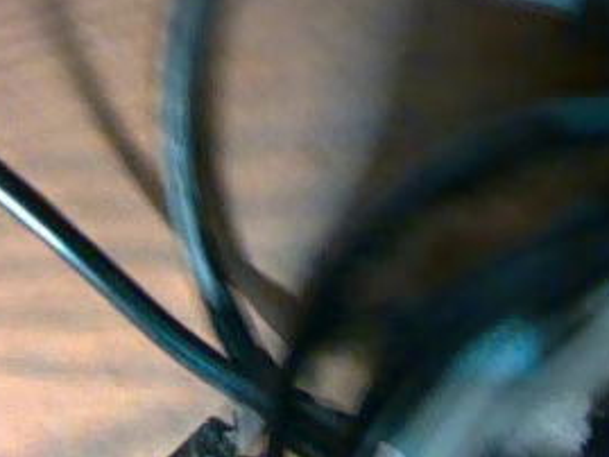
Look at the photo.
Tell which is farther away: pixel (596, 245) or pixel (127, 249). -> pixel (127, 249)
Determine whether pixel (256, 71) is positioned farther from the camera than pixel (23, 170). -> nope
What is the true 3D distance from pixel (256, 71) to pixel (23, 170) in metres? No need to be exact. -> about 0.05 m
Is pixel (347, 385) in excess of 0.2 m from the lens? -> nope
